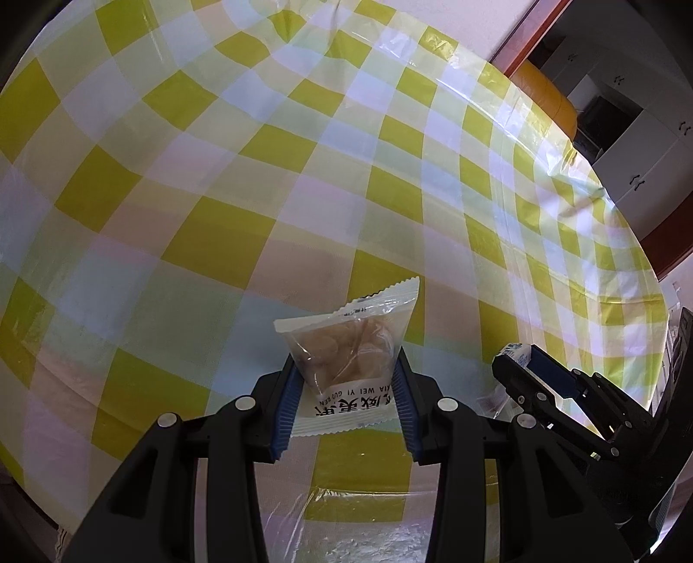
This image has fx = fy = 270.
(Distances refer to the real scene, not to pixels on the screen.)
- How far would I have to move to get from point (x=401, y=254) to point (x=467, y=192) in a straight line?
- about 167 mm
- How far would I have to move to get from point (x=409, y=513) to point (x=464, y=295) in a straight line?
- about 167 mm
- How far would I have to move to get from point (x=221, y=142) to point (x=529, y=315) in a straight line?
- about 336 mm
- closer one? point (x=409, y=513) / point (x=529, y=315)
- point (x=409, y=513)
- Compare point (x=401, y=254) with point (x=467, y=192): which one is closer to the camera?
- point (x=401, y=254)
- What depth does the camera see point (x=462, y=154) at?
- about 312 mm
